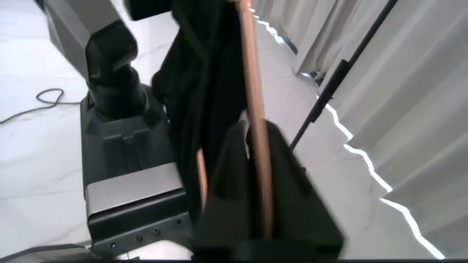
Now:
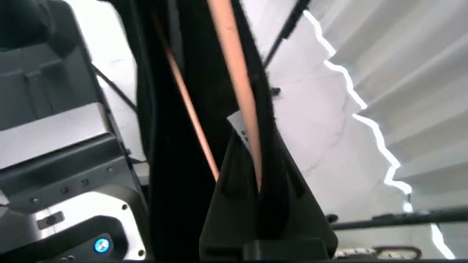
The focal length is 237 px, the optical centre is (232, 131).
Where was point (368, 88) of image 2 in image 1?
[390, 172]
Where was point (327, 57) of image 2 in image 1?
[346, 141]
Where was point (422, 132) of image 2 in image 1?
[461, 219]
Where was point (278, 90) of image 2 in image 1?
[304, 169]
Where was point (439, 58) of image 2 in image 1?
[459, 144]
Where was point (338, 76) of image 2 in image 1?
[359, 159]
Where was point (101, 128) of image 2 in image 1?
[176, 184]
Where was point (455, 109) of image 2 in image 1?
out of view
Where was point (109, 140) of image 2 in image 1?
[181, 195]
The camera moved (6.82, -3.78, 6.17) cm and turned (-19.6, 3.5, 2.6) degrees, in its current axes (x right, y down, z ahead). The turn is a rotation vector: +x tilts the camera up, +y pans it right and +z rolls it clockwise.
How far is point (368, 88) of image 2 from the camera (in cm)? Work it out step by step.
Same point in image 1: (390, 172)
Lens distortion: small
Corrected for the turn = (390, 172) rotated by (19.6, -3.5, -2.6) degrees = (370, 83)
Parallax in y = 83 - 88 = -5 px, too small to triangulate
Depth by eye: about 142.4 cm
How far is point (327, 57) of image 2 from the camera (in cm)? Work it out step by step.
Same point in image 1: (346, 141)
Lens distortion: small
Corrected for the turn = (346, 141) rotated by (19.6, -3.5, -2.6) degrees = (332, 53)
Parallax in x = 332 - 327 = 5 px, too small to triangulate
Depth by eye: about 157.8 cm
